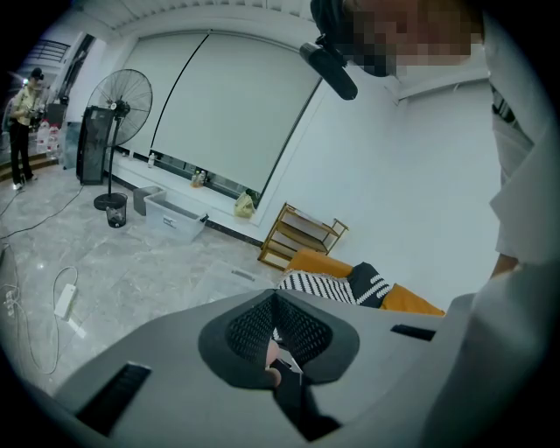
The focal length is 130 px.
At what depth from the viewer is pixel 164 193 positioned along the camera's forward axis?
4.063 feet

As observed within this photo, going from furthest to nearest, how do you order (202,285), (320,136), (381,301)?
(320,136)
(381,301)
(202,285)

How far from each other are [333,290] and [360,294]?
0.237 m

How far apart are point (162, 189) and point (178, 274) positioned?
1.085 metres

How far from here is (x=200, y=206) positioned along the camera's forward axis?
54.58 inches

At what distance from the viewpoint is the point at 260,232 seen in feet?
5.205

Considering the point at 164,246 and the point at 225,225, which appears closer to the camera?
the point at 164,246

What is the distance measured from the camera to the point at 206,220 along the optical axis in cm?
148.5

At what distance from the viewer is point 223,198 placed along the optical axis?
156.2 centimetres

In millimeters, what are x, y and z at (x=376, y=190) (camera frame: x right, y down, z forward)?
(1083, -361, 1236)

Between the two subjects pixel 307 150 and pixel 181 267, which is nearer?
pixel 181 267

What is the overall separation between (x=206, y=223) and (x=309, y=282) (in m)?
1.330

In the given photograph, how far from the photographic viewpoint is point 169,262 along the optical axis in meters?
0.851

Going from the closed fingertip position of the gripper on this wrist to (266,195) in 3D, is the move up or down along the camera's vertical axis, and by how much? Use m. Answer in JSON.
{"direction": "up", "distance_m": 0.354}

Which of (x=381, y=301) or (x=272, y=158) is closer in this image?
(x=381, y=301)

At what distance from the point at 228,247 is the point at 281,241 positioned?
0.637 meters

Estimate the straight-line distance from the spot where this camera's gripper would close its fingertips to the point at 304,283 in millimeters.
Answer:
857

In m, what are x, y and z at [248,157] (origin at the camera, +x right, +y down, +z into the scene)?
(-0.339, -0.745, 1.373)

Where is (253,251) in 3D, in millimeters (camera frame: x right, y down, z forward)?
(-308, 347, 1541)

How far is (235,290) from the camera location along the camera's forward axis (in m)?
0.873

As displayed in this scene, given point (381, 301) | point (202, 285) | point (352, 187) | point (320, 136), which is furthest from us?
point (352, 187)

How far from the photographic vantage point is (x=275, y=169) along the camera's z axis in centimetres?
132.7

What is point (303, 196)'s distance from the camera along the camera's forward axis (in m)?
1.445

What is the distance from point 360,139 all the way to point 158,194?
233.4 cm

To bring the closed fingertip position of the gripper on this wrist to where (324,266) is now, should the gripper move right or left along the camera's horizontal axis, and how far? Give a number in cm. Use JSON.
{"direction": "right", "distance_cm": 35.2}

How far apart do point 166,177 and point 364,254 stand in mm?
2406

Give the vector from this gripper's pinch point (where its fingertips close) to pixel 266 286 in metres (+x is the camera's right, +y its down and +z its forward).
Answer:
(-0.093, 0.385, 0.734)
